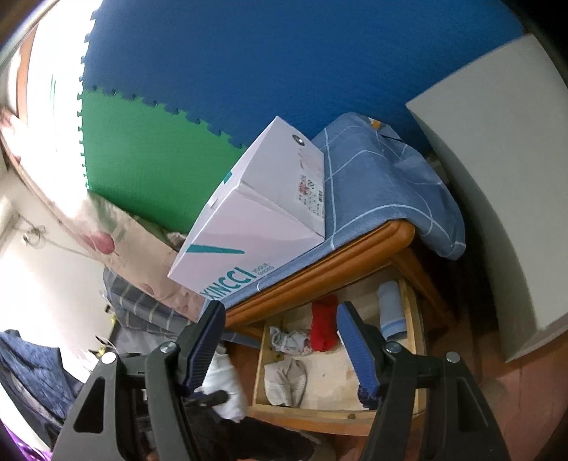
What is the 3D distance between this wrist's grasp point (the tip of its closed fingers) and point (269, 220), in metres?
0.118

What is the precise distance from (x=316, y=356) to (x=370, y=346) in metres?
0.408

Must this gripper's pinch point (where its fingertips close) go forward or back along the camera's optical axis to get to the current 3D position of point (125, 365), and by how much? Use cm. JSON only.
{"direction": "back", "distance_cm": 6.4}

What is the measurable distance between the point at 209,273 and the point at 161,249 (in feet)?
2.152

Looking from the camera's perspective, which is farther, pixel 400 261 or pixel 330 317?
pixel 330 317

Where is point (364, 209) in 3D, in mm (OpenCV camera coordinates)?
(86, -36, 208)

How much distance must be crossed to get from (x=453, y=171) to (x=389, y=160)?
0.109 m

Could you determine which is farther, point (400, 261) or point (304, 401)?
point (304, 401)

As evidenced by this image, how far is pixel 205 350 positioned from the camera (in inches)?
3.35

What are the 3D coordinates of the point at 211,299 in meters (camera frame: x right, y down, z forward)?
(-0.141, 0.111, 0.422)

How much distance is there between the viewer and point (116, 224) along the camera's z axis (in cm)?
77.9

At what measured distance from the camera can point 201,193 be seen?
2.489 ft

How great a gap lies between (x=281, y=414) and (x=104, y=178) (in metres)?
1.065

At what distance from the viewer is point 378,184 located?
0.695 ft

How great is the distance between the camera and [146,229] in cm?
83.6

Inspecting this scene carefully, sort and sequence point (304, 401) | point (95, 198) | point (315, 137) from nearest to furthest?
1. point (304, 401)
2. point (315, 137)
3. point (95, 198)

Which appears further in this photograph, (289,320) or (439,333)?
(289,320)

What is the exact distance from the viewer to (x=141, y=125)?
51.4cm

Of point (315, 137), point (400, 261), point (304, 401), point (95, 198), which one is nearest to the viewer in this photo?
point (400, 261)

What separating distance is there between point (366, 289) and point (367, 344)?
37.4cm

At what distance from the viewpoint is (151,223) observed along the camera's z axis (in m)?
0.921

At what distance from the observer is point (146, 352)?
3.332 ft

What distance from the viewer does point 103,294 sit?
1230 millimetres

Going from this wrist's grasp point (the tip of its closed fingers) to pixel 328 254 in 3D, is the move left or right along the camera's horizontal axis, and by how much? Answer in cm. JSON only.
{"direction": "right", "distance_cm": 5.0}

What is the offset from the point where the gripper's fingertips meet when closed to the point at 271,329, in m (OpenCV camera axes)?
(-0.023, 0.169, 0.375)

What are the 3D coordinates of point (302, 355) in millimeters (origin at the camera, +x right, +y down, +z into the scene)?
(51, 253, 455)

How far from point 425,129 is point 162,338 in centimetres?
147.8
